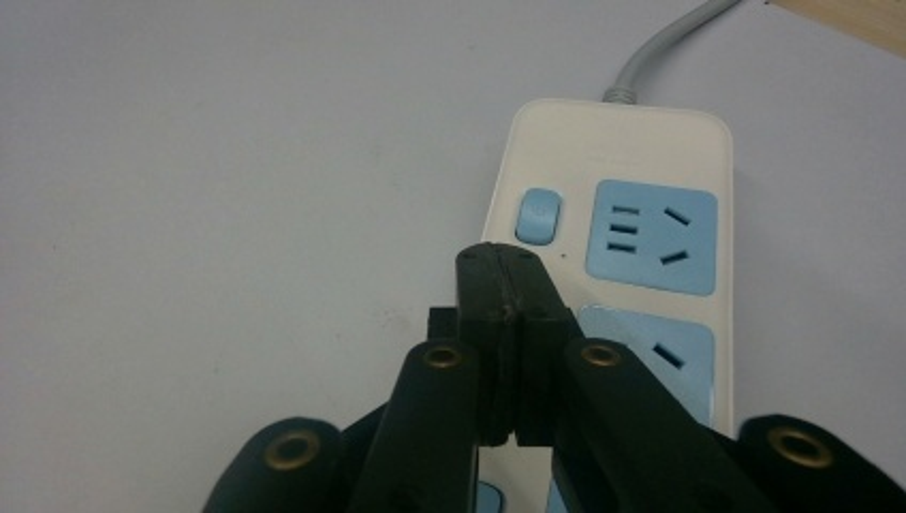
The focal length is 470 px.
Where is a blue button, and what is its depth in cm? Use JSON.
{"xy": [539, 210], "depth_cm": 13.9}
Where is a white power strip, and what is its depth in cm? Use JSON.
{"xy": [612, 201], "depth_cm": 13.8}
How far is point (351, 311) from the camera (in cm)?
16.7
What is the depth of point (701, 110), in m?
0.186
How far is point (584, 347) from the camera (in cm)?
7.1
